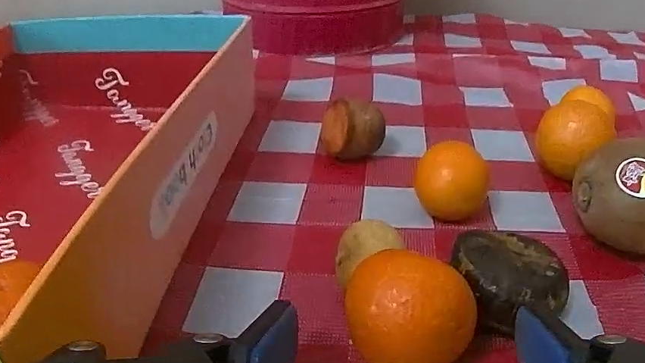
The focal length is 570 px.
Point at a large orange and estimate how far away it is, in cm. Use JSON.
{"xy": [409, 312], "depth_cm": 14.3}
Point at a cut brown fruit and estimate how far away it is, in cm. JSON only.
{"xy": [353, 127], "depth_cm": 25.6}
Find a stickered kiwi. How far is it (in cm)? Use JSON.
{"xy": [643, 195], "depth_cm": 19.4}
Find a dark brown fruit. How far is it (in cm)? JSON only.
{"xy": [513, 277], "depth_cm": 16.9}
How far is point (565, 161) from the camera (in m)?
0.253
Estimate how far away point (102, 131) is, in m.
0.278
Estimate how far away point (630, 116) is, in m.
0.330
